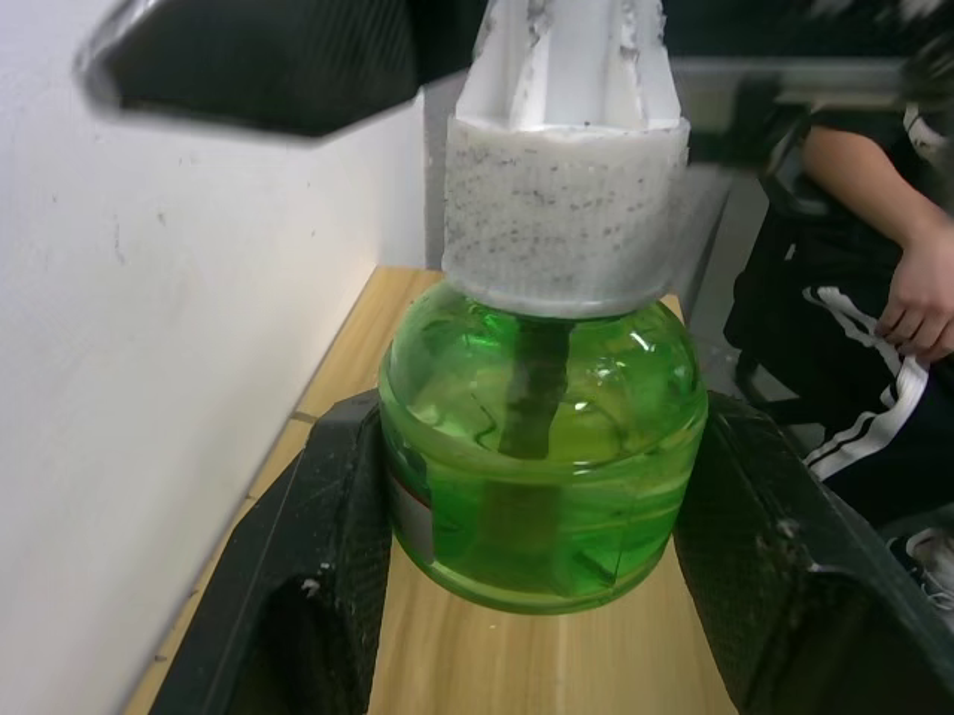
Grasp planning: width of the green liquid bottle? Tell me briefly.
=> Looks like 0.037 m.
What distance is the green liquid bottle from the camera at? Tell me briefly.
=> Depth: 0.065 m.
